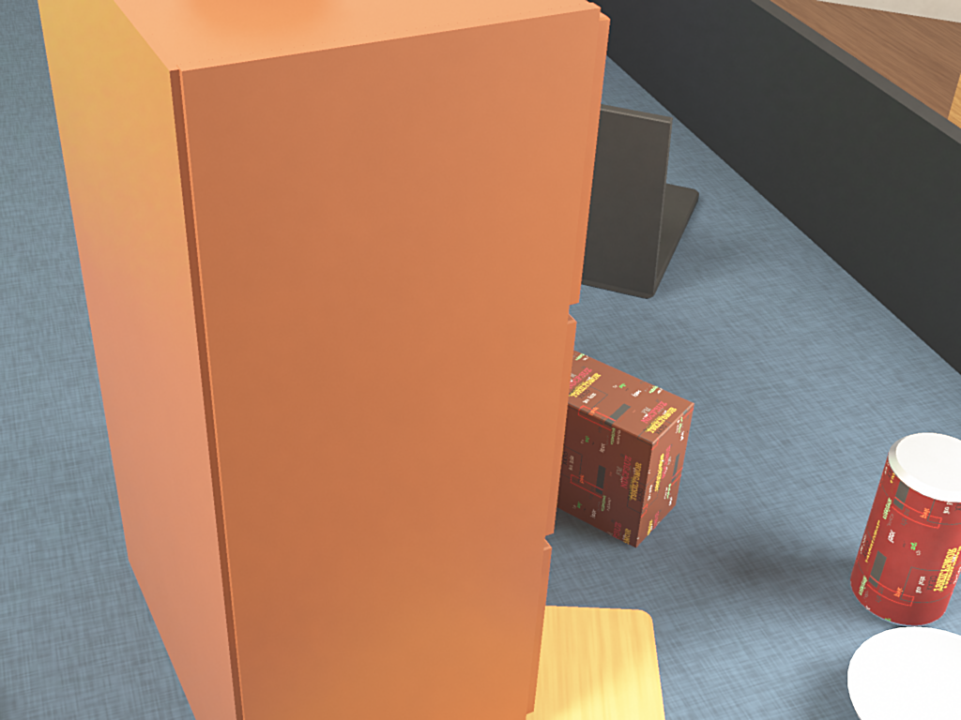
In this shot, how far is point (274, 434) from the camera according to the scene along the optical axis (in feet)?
1.774

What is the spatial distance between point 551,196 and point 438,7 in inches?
3.75

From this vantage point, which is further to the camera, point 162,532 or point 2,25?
point 2,25

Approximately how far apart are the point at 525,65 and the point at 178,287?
6.44 inches

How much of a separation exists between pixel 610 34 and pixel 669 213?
1.434ft

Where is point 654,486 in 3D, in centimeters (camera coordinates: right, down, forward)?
(12.2, 8.9, 88.8)

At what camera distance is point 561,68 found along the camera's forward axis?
1.667 feet

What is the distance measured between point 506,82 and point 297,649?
0.299m

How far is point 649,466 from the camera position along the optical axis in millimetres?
863

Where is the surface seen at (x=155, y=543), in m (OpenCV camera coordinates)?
(-0.190, 0.107, 0.738)

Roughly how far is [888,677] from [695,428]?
27.3 centimetres

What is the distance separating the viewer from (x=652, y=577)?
2.906ft

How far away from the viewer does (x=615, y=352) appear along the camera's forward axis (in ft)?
3.626

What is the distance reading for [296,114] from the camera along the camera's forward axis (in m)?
0.462

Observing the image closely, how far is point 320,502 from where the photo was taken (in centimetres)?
57.6

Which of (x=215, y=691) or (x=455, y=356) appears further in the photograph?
(x=215, y=691)

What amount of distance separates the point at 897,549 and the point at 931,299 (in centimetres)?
37.0

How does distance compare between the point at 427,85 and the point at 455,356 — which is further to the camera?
the point at 455,356

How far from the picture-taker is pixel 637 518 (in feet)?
2.928

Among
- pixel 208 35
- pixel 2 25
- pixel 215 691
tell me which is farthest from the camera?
pixel 2 25

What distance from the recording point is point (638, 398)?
35.05 inches

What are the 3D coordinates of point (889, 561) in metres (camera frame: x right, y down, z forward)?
(0.269, 0.133, 0.832)

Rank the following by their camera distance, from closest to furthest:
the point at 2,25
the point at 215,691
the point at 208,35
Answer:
the point at 208,35
the point at 215,691
the point at 2,25
